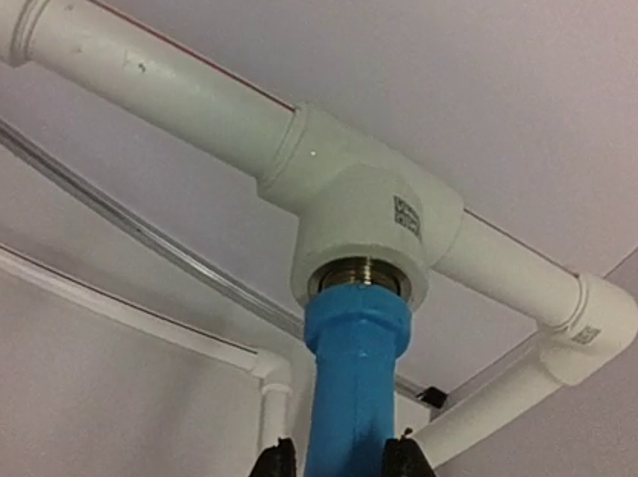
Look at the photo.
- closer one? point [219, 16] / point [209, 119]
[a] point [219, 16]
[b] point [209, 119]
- [b]
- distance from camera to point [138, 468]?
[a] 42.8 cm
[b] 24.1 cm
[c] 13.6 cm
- [a]
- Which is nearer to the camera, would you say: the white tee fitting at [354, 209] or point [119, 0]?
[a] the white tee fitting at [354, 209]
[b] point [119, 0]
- [a]
